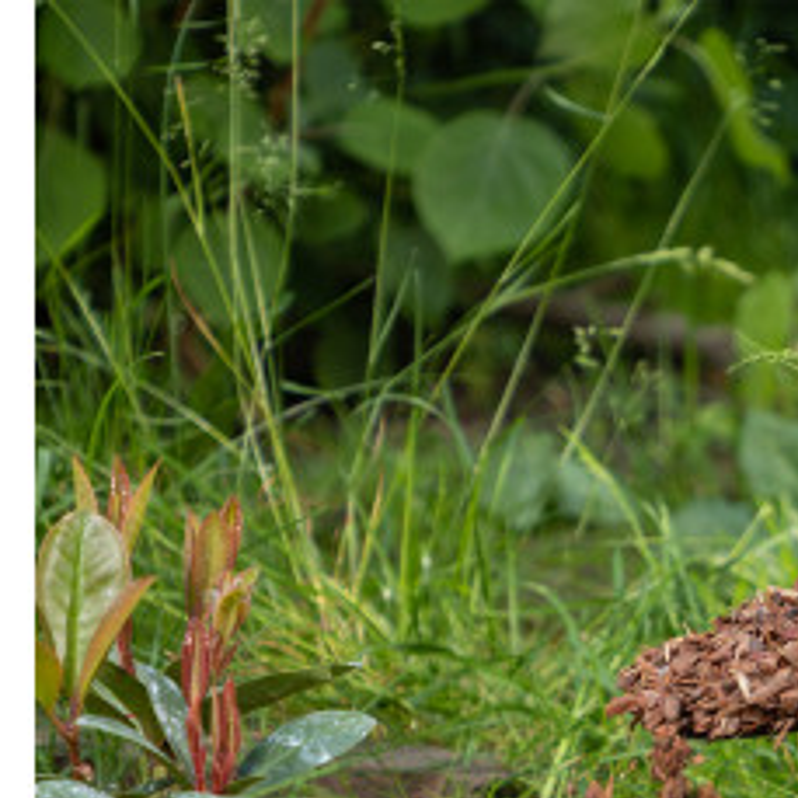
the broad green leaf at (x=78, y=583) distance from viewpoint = 1.21 m
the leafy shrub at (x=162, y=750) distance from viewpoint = 1.24 m
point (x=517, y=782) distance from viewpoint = 1.61 m
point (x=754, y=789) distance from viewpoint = 1.57 m
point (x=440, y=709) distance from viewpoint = 1.65 m
